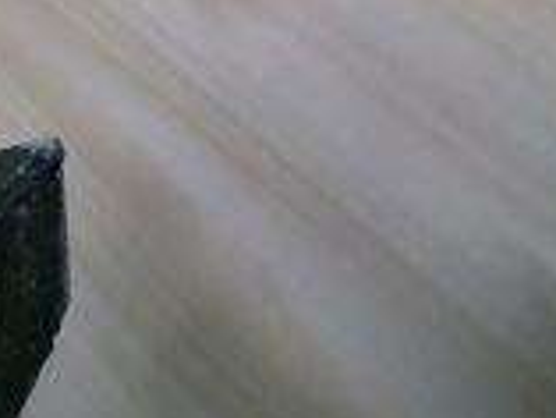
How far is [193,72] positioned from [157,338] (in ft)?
0.15

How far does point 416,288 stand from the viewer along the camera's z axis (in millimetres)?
123

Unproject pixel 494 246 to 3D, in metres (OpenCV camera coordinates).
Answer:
(0.034, 0.006, 0.124)

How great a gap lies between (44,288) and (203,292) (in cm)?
3.9

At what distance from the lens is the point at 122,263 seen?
0.13m

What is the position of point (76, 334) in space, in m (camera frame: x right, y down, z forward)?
(-0.032, 0.019, 0.123)

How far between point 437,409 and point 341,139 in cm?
4.5

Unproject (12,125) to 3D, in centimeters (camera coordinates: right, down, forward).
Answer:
(-4.6, -1.5, 13.3)

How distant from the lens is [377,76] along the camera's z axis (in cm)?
13.3

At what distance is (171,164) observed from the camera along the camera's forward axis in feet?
0.43

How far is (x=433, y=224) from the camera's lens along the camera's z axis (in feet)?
0.41

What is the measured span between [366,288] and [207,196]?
0.03 meters

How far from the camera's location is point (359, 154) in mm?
129

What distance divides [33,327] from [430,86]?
3.10 inches

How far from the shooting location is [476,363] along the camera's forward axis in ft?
0.39

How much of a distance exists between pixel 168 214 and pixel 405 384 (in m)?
0.05

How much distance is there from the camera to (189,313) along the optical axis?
12.3 centimetres

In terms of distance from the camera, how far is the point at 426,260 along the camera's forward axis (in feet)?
0.41
